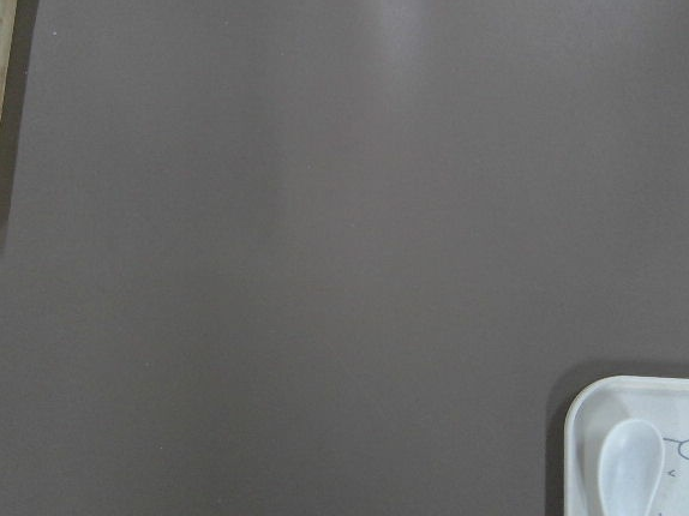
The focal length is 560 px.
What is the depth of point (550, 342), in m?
0.34
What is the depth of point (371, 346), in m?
0.34
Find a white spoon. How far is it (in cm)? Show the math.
Location: (631, 456)
Endpoints: (598, 467), (661, 467)
Span in the image = 661 − 598 = 63 px
True span ≈ 3.5 cm
Depth = focal length × true span ÷ span in the image = 560 × 3.5 ÷ 63 = 31.1 cm
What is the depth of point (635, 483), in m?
0.31
